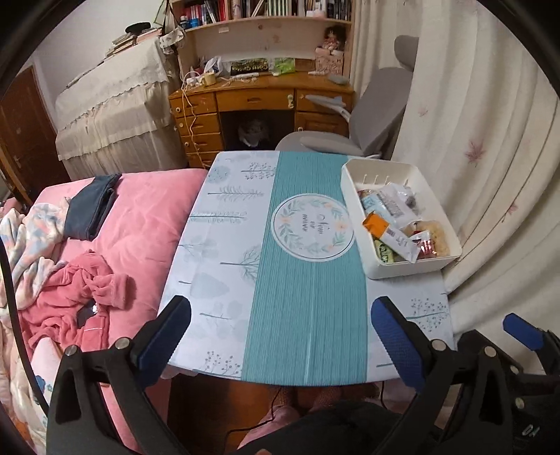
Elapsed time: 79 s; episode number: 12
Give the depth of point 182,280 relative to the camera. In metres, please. 0.440 m
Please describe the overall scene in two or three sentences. The photo looks down into a bedroom, where a small table with a white and teal patterned top stands beside a bed with pink bedding. A white bin filled with packaged items rests on the table, and a wooden desk, a grey chair and shelves of books are visible beyond it. Dark gripper parts extend into the lower part of the view.
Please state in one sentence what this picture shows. The picture shows a bedroom viewed from above, with a patterned table holding a white bin of packages, a pink bed to the left, and a wooden desk in the background.
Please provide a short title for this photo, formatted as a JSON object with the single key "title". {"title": "Bedroom with a Patterned Table and a Bin of Packaged Items"}
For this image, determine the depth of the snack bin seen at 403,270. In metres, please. 0.388 m
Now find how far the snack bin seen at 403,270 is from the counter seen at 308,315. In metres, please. 0.215 m
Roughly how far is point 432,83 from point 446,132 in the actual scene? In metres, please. 0.156 m
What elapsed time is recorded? The recorded elapsed time is 79 s.
